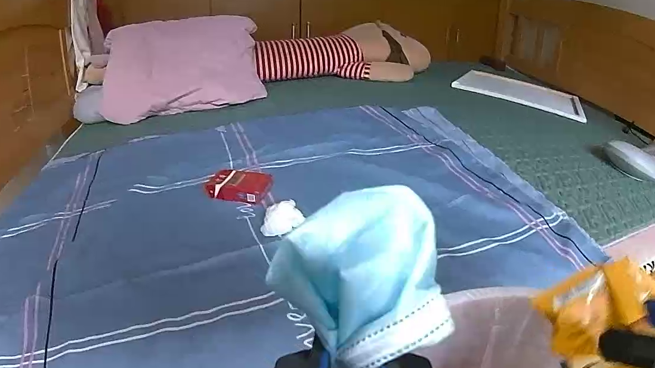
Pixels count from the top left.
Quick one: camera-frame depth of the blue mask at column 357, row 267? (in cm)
9.6 cm

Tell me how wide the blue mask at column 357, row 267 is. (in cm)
4.3 cm

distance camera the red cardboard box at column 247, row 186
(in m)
0.534 m

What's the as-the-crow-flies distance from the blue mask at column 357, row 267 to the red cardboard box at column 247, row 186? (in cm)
47.2 cm

